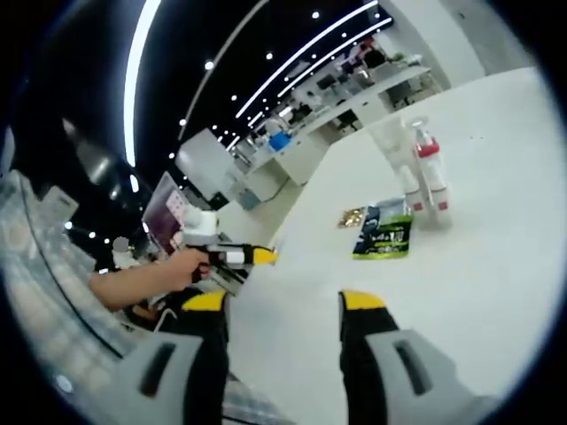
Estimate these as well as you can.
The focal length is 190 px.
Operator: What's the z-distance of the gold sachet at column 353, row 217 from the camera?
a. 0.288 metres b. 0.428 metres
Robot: b.
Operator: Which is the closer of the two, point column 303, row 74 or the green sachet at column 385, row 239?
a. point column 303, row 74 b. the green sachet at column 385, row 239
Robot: b.
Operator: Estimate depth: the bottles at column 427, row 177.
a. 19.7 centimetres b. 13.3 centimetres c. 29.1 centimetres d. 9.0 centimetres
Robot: a.
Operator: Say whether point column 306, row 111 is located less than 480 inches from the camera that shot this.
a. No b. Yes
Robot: b.
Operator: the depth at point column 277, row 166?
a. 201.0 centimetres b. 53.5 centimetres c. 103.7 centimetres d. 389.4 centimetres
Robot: d.
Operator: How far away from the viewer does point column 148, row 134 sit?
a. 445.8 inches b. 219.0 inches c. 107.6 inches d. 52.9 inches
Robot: c.
